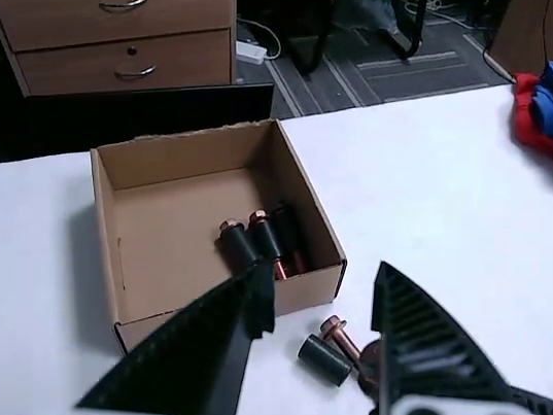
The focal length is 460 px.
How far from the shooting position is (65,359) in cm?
30.9

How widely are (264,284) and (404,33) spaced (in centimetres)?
218.3

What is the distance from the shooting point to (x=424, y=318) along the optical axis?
9.5 centimetres

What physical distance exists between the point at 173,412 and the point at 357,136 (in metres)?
0.41

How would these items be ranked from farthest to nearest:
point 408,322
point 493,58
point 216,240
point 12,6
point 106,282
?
point 493,58, point 12,6, point 216,240, point 106,282, point 408,322

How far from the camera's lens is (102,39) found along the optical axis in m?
1.08

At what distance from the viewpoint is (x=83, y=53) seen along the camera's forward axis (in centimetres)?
109.6

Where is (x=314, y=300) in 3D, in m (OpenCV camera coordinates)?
(0.027, 0.066, 0.333)

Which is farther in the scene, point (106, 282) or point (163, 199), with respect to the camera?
point (163, 199)

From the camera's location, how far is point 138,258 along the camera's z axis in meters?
0.36

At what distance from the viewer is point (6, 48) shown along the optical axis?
1031 mm

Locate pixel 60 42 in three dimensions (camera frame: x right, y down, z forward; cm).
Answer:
(-48.3, -36.9, 106.1)

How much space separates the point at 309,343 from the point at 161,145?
193 millimetres

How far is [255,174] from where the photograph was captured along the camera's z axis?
42.1 centimetres

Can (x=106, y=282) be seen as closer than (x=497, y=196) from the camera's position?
Yes

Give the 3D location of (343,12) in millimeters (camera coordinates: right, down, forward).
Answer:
(310, -902, 2135)

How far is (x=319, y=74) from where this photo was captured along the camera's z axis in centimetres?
181.9

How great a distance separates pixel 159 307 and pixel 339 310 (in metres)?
0.13

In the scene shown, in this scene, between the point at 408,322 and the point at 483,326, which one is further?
the point at 483,326

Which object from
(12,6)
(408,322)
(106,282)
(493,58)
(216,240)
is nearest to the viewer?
(408,322)

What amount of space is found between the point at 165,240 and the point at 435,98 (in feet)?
1.09

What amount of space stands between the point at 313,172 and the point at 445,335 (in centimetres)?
34.6

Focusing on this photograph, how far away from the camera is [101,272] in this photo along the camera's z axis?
352 mm
